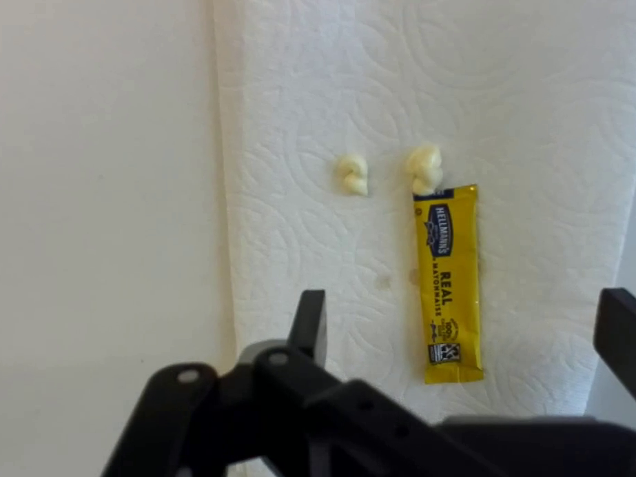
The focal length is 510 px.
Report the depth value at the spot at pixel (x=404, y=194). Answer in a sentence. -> The spot at pixel (x=404, y=194) appears at a camera distance of 228mm.
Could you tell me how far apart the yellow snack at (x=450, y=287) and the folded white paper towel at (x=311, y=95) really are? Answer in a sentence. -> Measured in 3D, the distance from the yellow snack at (x=450, y=287) to the folded white paper towel at (x=311, y=95) is 109mm.
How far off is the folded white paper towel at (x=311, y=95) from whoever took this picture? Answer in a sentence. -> The folded white paper towel at (x=311, y=95) is at a depth of 220mm.
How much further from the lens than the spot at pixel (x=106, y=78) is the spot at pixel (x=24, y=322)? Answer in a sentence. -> The spot at pixel (x=24, y=322) is more remote from the camera than the spot at pixel (x=106, y=78) by 49mm.
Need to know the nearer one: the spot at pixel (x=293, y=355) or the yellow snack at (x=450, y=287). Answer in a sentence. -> Measured from the camera, the closer of the spot at pixel (x=293, y=355) and the yellow snack at (x=450, y=287) is the spot at pixel (x=293, y=355).
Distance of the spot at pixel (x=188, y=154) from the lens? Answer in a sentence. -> The spot at pixel (x=188, y=154) lies at roughly 241mm from the camera.
